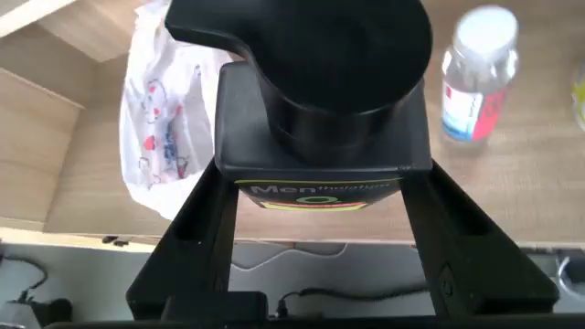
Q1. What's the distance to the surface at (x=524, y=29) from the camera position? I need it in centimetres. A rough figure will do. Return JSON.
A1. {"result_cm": 40}

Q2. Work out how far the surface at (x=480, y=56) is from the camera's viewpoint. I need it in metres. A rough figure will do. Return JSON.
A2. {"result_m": 0.23}

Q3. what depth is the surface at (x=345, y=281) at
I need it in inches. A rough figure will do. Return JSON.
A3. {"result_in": 43}

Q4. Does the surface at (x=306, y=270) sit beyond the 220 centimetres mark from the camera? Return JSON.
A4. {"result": false}

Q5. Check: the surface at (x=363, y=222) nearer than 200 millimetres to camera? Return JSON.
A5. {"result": false}

